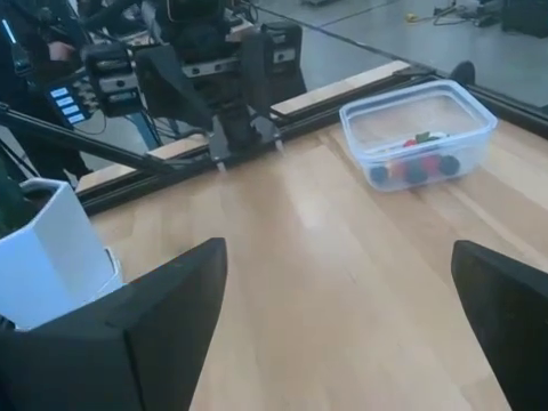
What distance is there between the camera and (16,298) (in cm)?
39.3

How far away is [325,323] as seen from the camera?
34.3 centimetres

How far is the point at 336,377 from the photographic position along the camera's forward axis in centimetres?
30.0

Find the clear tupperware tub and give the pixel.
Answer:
[419,136]

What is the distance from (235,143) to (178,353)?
1.908ft

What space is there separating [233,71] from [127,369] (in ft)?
1.04

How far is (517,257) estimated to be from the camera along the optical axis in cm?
33.0

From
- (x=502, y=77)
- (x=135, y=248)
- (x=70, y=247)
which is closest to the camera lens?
(x=70, y=247)

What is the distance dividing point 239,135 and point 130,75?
1.104 ft

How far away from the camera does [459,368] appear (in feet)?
0.89

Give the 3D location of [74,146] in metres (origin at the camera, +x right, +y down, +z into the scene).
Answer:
(-0.308, -0.092, 0.598)

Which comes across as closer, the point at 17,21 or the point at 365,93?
the point at 365,93

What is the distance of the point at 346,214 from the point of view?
46.0cm

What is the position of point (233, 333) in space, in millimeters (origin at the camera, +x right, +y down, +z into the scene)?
(-39, 127, 369)

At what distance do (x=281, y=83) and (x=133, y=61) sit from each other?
137 millimetres

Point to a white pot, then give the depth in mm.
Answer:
(14, 244), 361 mm

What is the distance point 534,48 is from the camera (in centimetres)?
268.2

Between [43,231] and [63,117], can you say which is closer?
[43,231]

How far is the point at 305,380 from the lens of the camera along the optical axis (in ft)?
1.00
